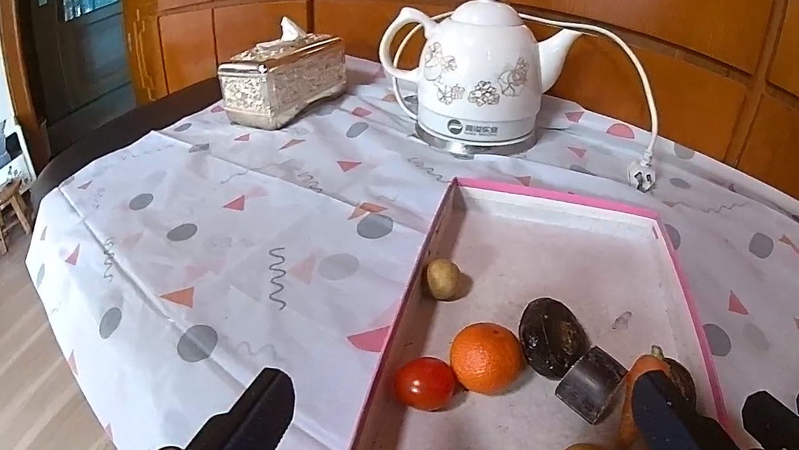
Query: Relative to the white electric kettle, does the red tomato at (424, 382) belong to the background or the foreground of the shot?
Result: The foreground
Query: At a constant speed, which of the white electric kettle or the red tomato at (424, 382) would the camera reach later if heading straight for it?
Result: The white electric kettle
Query: If I'm setting the silver tissue box at (281, 80) down, will it need more room than the red tomato at (424, 382)?
Result: Yes
Query: Held at the same distance in front of a wrist camera, which would block less of the view, the red tomato at (424, 382) or the silver tissue box at (281, 80)?
Result: The red tomato
